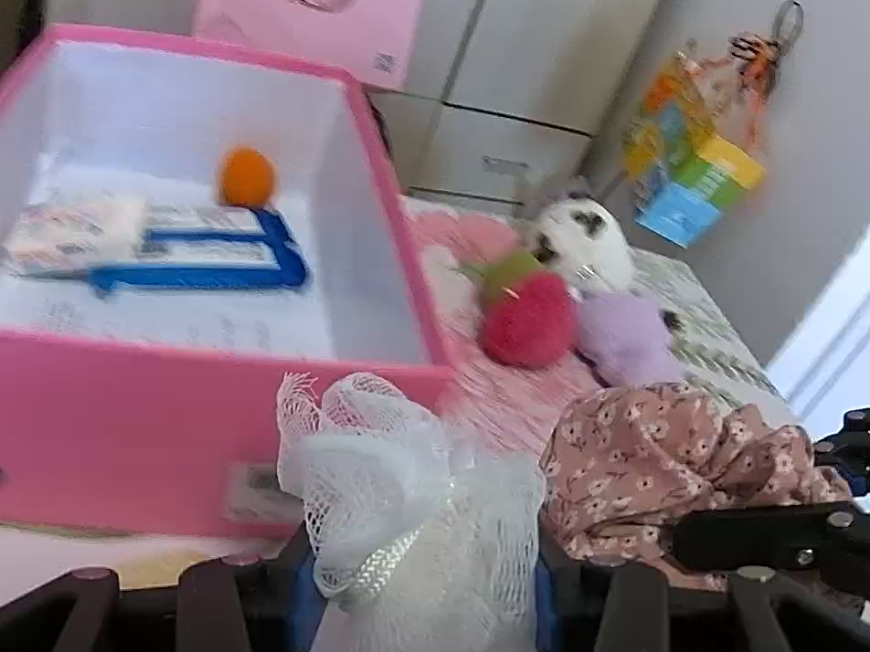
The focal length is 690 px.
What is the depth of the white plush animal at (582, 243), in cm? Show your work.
True size ≈ 8.9 cm
Edges: (543, 208), (633, 288)
Size in pixels = √((633 − 543)² + (288 − 208)²) = 120 px
Distance from the camera = focal length × true size ÷ size in pixels = 690 × 8.9 ÷ 120 = 51.2 cm
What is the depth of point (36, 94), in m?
0.34
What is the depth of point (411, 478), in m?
0.13
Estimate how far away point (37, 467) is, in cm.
21.8
